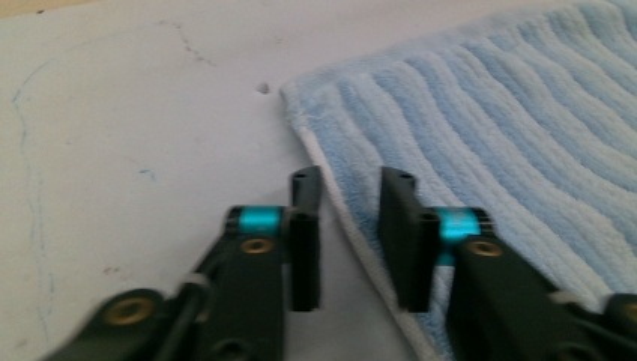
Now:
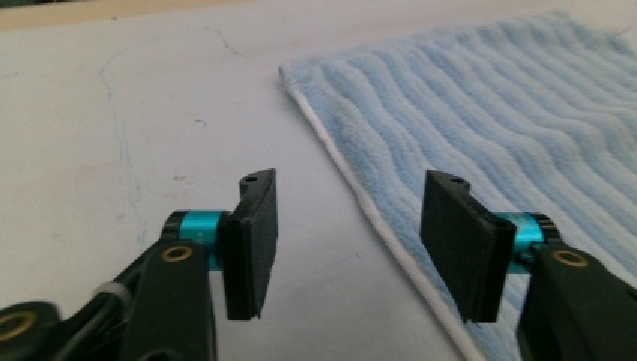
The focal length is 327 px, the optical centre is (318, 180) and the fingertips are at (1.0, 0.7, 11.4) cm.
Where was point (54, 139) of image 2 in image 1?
out of view
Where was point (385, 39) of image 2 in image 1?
[422, 36]
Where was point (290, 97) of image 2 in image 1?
[295, 135]
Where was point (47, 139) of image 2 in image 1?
out of view
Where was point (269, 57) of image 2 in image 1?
[245, 64]
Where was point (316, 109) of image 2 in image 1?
[329, 156]
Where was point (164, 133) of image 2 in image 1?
[95, 194]
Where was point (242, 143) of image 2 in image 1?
[204, 207]
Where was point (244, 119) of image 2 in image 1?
[208, 166]
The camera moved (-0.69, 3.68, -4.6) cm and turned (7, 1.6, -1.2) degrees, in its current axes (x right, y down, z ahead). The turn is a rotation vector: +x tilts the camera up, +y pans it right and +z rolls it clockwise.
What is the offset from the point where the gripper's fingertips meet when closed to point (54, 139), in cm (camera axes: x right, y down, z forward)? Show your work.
In image 1: out of view, so can't triangulate
Depth ~ 14.6 cm
Right of the camera = (x - centre x) * depth / focal length = (54 - 318) * 14.6 / 327 = -11.8 cm
Down from the camera = (y - centre y) * depth / focal length = (139 - 180) * 14.6 / 327 = -1.8 cm
From the fingertips = (right, down, depth) - fingertips = (-11.8, -1.8, 14.6) - (1.0, 0.7, 11.4) = (-12.8, -2.5, 3.2) cm
Between the fingers? no
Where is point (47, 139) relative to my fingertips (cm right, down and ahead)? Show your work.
In image 1: out of view, so can't triangulate
Depth ~ 14.6 cm
Right of the camera ~ -12.3 cm
Down from the camera ~ -1.9 cm
From the fingertips = (right, down, depth) - fingertips = (-12.3, -1.9, 14.6) - (1.0, 0.7, 11.4) = (-13.3, -2.6, 3.2) cm
Between the fingers? no
